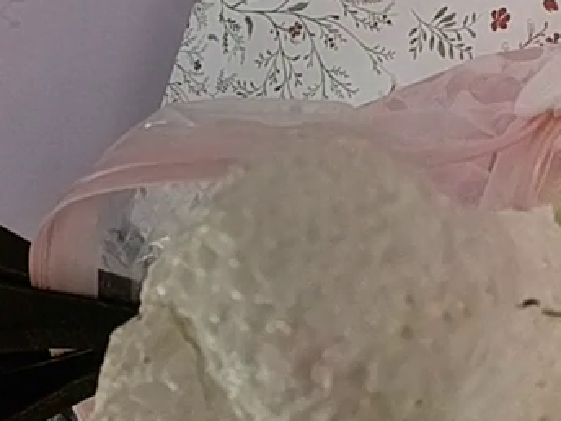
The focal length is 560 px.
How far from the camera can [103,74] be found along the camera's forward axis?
660 mm

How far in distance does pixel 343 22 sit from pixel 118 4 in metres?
0.317

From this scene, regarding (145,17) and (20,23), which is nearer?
(20,23)

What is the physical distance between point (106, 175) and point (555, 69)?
0.994ft

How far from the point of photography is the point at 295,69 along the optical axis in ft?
1.644

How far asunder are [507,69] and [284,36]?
23.9 cm

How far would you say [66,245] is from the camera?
0.358ft

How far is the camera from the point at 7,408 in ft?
0.417

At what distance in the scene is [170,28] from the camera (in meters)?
0.680

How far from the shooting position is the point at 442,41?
0.384 meters

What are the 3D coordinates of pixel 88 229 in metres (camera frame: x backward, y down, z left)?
(-0.110, 0.004, 0.039)

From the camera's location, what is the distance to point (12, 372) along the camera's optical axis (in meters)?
0.130

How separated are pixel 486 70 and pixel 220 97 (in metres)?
0.315

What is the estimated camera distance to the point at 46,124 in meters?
0.645

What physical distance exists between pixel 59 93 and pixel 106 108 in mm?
69

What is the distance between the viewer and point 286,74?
0.511 metres

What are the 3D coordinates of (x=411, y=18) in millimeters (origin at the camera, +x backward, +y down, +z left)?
(-404, -147, -102)

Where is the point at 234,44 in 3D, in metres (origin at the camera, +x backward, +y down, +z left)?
(-0.571, -0.175, 0.050)

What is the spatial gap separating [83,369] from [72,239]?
39 mm
